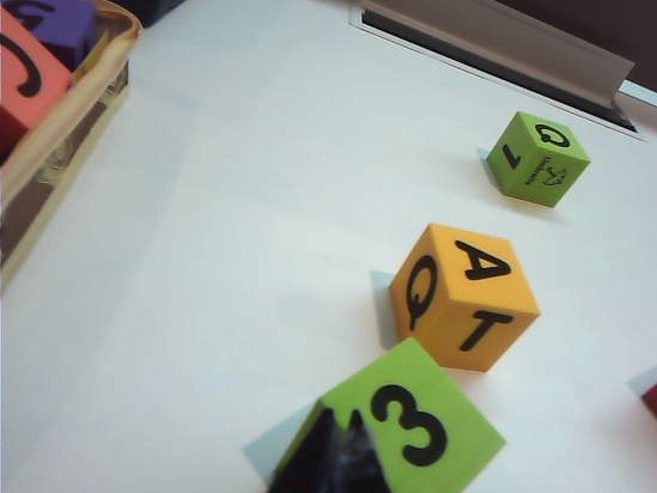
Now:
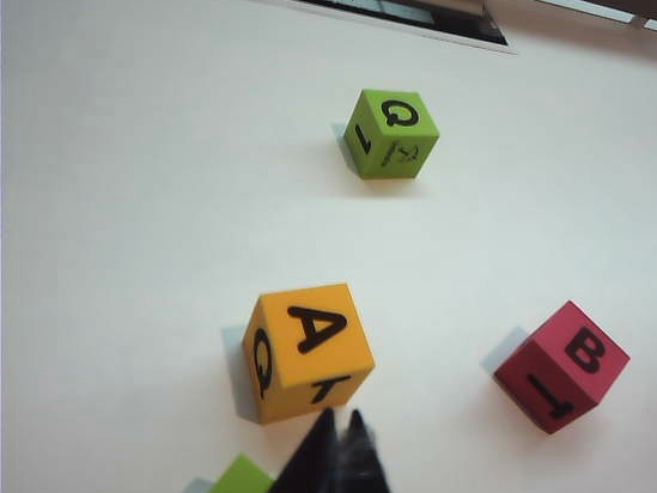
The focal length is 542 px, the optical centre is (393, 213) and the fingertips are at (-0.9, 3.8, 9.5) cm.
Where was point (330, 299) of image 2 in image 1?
[494, 246]
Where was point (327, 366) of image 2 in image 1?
[492, 298]
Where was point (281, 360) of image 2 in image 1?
[449, 278]
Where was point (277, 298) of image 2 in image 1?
[444, 230]
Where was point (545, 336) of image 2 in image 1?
out of view
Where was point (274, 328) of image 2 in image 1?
[443, 251]
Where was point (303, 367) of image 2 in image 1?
[469, 291]
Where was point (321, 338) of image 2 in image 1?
[486, 274]
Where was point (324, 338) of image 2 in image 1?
[489, 275]
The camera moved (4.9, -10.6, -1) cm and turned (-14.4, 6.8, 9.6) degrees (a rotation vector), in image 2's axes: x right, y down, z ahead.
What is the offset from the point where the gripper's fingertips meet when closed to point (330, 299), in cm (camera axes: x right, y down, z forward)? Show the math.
In image 1: (494, 246)
Lens distortion: small
Without the rotation = (494, 246) rotated by (14.4, -6.8, -9.6) degrees = (422, 97)
Parallax in y = 97 - 299 = -202 px
Pixels from centre = 97 - 213 = -116 px
Depth = (focal length * move down - pixels from centre * move ahead) / parallax = (542 * (-10.6) - (-116) * (-1)) / (-202) = (-5745.2 - 116) / (-202) = -5861.2 / (-202) = 29.0 cm
Right of the camera = (x - centre x) * depth / focal length = (330 - 393) * 29.0 / 542 = -3.4 cm
Down from the camera = (y - centre y) * depth / focal length = (299 - 213) * 29.0 / 542 = 4.6 cm
Offset = (right, down, depth) - fingertips = (-3.4, 4.6, 29.0) - (-0.9, 3.8, 9.5) = (-2.5, 0.8, 19.5) cm
Would the fingertips close on that exact spot? no
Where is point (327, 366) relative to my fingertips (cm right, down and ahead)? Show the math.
In image 1: (492, 298)
Lens distortion: small
Without the rotation = (492, 298) rotated by (14.4, -6.8, -9.6) degrees = (427, 149)
Parallax in y = 149 - 366 = -217 px
Pixels from centre = 149 - 213 = -64 px
Depth = (focal length * move down - pixels from centre * move ahead) / parallax = (542 * (-10.6) - (-64) * (-1)) / (-217) = (-5745.2 - 64) / (-217) = -5809.2 / (-217) = 26.8 cm
Right of the camera = (x - centre x) * depth / focal length = (327 - 393) * 26.8 / 542 = -3.3 cm
Down from the camera = (y - centre y) * depth / focal length = (366 - 213) * 26.8 / 542 = 7.6 cm
Offset = (right, down, depth) - fingertips = (-3.3, 7.6, 26.8) - (-0.9, 3.8, 9.5) = (-2.4, 3.8, 17.3) cm
Would the fingertips close on that exact spot? no
